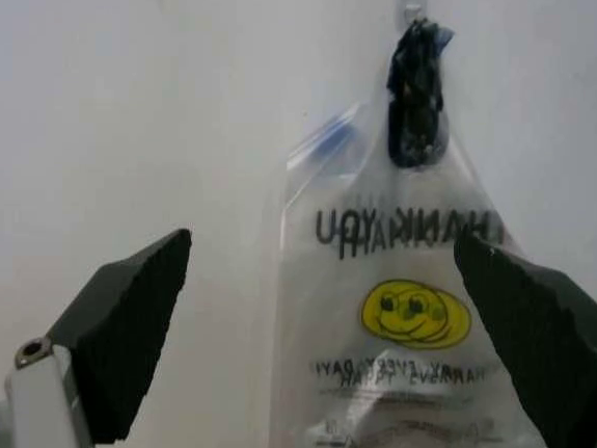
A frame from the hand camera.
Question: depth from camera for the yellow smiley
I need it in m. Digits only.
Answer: 0.426

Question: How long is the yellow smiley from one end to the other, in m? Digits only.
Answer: 0.125

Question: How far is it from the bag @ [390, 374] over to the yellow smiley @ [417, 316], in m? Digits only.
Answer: 0.065

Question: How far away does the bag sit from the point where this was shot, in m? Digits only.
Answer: 0.429

